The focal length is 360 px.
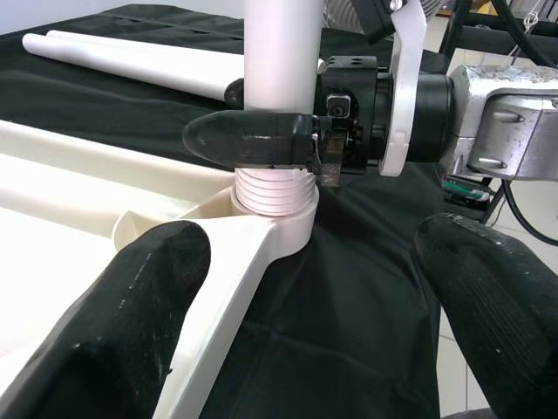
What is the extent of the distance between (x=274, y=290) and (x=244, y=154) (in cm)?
8.8

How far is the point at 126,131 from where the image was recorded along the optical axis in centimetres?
32.8

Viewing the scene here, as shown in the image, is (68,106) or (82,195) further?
(68,106)

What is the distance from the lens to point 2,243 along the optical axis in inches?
8.39

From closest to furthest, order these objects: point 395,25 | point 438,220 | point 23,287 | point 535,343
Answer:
point 535,343 → point 438,220 → point 395,25 → point 23,287

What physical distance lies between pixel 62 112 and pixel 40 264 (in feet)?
0.709

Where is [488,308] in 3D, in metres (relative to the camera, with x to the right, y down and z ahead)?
(0.041, 0.020, 0.070)

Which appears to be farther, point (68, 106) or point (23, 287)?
point (68, 106)

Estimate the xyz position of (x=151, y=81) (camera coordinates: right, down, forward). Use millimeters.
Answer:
(-145, -140, 392)

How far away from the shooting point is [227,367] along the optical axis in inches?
6.81

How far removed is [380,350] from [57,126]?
33.7 cm

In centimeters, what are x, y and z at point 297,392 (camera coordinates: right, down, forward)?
(0.7, 8.8, 16.8)

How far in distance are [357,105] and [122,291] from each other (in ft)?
0.444

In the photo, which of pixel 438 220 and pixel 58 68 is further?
pixel 58 68

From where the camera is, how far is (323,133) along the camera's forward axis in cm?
15.6

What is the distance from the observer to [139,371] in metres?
0.061

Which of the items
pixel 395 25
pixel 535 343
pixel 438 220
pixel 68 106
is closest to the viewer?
pixel 535 343

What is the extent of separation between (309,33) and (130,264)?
0.126 m

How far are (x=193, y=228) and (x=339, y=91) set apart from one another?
0.351ft

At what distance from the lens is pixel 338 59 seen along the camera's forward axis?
6.96 inches

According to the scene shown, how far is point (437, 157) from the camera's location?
0.583 feet

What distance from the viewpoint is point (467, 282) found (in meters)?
0.077

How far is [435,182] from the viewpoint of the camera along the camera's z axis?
0.292 m
